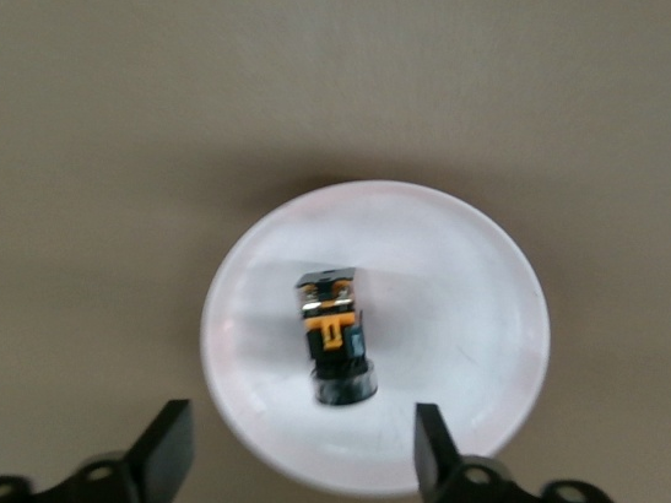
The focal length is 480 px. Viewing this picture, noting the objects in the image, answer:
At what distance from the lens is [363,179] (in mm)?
249

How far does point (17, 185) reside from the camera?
260 mm

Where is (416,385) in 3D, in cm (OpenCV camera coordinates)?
(4.7, 7.8, 27.5)

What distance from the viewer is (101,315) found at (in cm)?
27.7

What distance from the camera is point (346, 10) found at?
22.8 centimetres

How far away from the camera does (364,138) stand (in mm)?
243

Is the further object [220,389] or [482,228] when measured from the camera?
[220,389]

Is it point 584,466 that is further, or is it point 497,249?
point 584,466

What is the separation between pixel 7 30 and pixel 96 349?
17.8cm

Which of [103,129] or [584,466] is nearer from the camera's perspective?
[103,129]

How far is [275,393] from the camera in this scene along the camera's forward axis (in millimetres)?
277

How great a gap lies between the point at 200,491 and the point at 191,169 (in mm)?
205

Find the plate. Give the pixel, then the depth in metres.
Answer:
(470, 322), 0.261 metres

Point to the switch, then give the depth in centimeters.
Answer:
[339, 339], 23.4 centimeters

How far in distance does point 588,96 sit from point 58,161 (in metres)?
0.277

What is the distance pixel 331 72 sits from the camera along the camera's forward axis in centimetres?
23.6

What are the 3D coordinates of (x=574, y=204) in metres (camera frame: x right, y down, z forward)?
(0.125, -0.025, 0.246)

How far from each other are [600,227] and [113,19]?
0.891 ft

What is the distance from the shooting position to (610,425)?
0.277 meters
